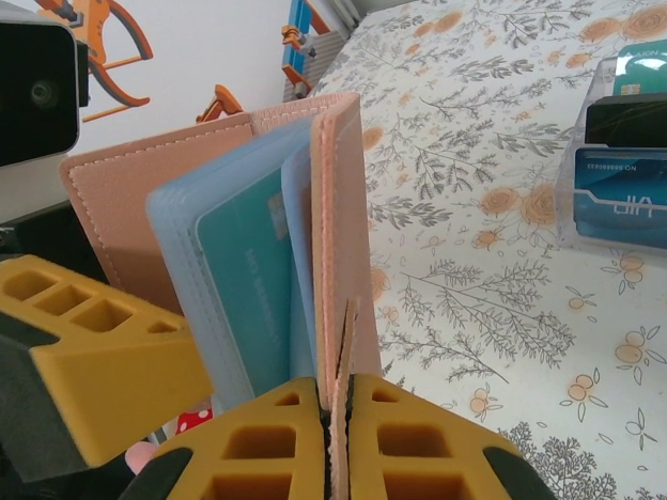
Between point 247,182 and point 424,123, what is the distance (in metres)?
0.437

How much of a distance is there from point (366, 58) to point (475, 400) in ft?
1.823

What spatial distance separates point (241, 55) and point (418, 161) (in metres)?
0.445

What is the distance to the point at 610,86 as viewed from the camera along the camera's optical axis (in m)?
0.283

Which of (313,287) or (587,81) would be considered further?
(587,81)

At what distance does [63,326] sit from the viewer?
0.319 ft

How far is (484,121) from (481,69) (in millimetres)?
86

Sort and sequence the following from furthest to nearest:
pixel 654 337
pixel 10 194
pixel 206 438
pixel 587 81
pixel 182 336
pixel 587 81 → pixel 654 337 → pixel 10 194 → pixel 182 336 → pixel 206 438

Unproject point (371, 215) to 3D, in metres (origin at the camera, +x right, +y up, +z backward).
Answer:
(0.041, 0.038, -0.455)

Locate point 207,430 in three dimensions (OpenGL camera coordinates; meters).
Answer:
(-0.021, -0.030, -0.069)

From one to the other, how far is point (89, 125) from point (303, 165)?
0.672m

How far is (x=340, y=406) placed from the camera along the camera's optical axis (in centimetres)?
7.6

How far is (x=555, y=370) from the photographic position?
0.266m

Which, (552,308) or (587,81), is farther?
(587,81)

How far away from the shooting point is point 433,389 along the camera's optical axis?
310 mm

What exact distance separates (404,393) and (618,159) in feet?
0.833

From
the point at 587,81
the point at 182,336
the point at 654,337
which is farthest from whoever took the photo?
the point at 587,81

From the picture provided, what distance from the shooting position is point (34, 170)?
0.489ft

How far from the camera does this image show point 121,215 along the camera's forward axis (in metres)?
0.142

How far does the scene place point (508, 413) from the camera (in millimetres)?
269

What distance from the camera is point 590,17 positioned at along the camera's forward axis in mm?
407

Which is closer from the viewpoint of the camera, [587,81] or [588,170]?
[588,170]

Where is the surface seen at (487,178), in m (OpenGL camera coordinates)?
(0.140, 0.065, -0.381)
